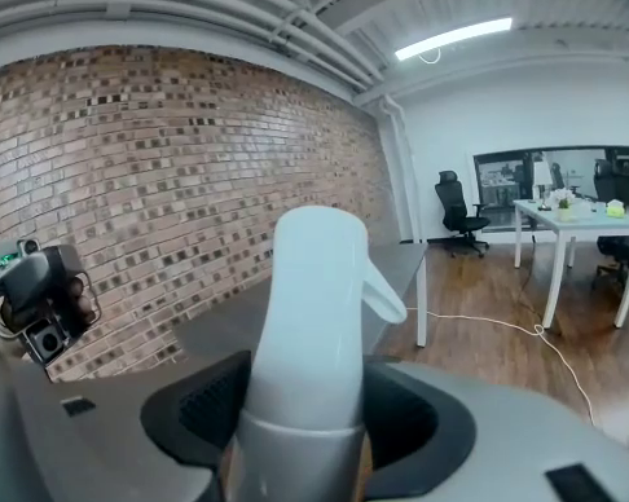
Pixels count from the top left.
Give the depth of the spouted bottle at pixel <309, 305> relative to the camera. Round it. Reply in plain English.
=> In this image, the depth of the spouted bottle at pixel <309, 305> is roughly 8 centimetres.
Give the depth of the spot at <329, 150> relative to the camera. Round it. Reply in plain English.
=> In this image, the depth of the spot at <329, 150> is roughly 189 centimetres.
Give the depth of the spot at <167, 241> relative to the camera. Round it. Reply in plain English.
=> In this image, the depth of the spot at <167, 241> is roughly 83 centimetres.
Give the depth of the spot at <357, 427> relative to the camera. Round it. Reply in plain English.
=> In this image, the depth of the spot at <357, 427> is roughly 7 centimetres.
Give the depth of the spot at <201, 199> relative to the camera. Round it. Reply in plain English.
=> In this image, the depth of the spot at <201, 199> is roughly 96 centimetres.
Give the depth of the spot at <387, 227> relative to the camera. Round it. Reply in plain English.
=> In this image, the depth of the spot at <387, 227> is roughly 300 centimetres.
